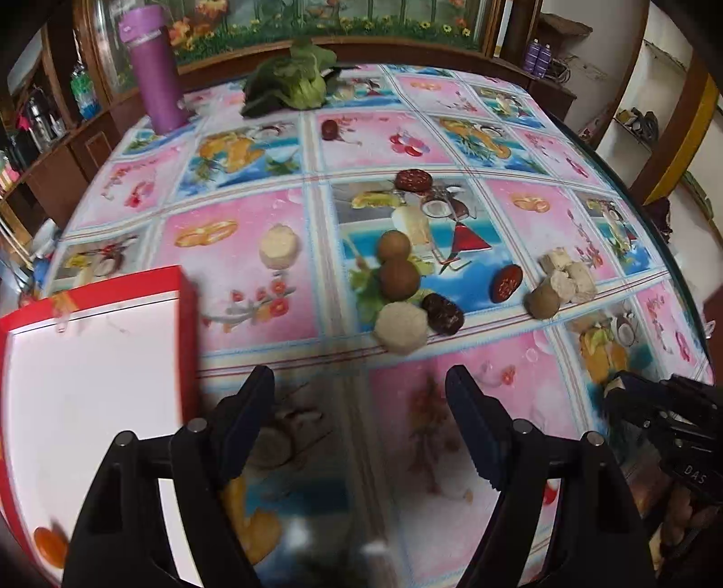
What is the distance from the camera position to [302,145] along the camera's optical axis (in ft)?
0.798

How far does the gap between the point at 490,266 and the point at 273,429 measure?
171mm

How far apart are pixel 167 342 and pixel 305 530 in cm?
13.0

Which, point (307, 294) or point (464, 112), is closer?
point (307, 294)

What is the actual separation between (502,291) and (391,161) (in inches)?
6.08

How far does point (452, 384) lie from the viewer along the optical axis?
103 millimetres

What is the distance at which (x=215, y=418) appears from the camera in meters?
0.073

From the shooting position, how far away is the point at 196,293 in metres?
0.159

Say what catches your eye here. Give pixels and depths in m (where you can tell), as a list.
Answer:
- table [253,217]: 0.192 m
- red box [181,308]: 0.127 m
- green leafy vegetable [294,82]: 0.248 m
- purple bottle [156,77]

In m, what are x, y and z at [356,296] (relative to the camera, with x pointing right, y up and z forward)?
(-0.001, 0.001, 0.163)

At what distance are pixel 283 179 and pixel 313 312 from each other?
0.420ft

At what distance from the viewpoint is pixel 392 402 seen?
13.4 centimetres

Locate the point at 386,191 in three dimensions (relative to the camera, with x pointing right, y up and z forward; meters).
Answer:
(0.023, 0.085, 0.210)

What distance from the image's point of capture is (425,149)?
9.82 inches

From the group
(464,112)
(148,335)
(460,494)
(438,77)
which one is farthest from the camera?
(438,77)

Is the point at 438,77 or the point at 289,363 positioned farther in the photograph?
the point at 438,77

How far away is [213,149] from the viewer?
24.4 cm

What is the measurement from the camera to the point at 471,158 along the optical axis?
24.9 centimetres
